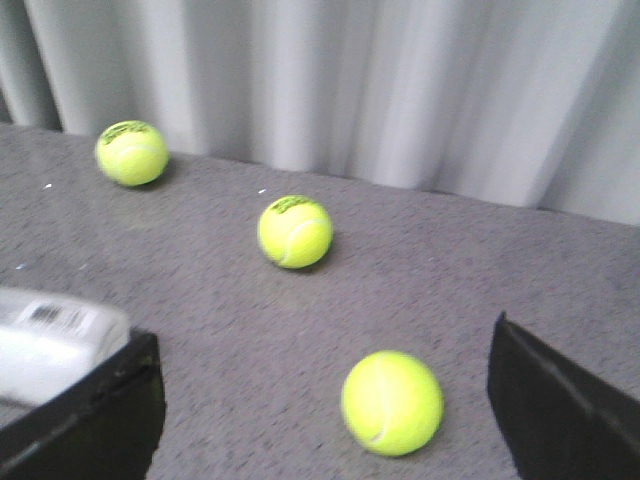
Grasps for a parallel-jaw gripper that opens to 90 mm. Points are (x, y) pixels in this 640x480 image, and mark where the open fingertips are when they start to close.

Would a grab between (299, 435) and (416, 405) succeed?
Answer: No

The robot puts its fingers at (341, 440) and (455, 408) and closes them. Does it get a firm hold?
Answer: Yes

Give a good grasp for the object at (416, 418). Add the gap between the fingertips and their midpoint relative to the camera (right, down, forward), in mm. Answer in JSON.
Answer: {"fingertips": [[332, 377], [453, 435]], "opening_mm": 89, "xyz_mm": [51, 122, 342]}

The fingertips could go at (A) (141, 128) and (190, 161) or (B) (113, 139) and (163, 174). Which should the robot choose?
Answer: B

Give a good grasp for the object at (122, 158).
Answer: [[94, 151], [171, 160]]

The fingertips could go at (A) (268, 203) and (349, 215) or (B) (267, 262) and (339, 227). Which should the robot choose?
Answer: B

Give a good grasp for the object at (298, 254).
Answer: [[247, 230], [342, 239]]

